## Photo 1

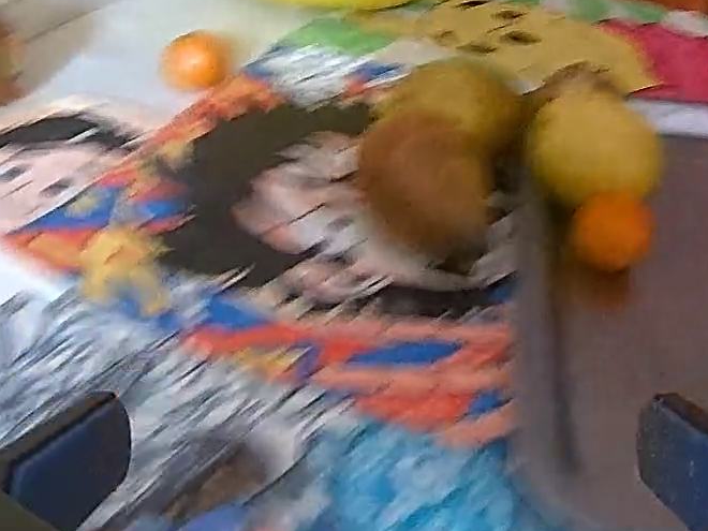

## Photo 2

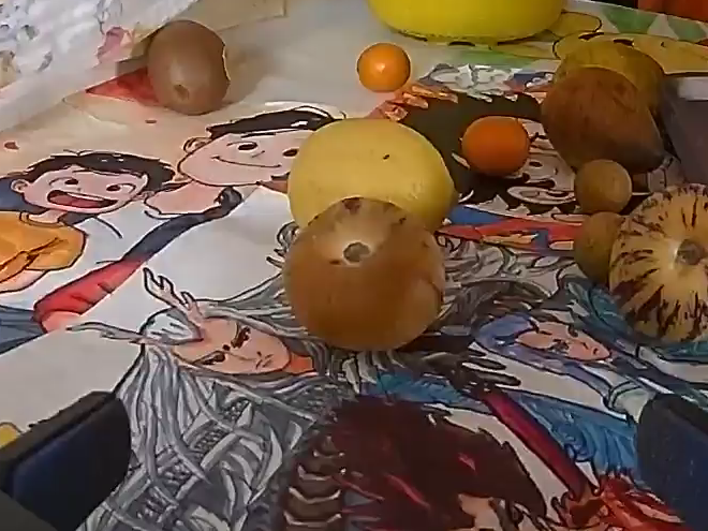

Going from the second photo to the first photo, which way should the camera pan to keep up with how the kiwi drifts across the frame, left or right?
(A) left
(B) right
(B)
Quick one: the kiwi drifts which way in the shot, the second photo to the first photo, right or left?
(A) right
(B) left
(A)
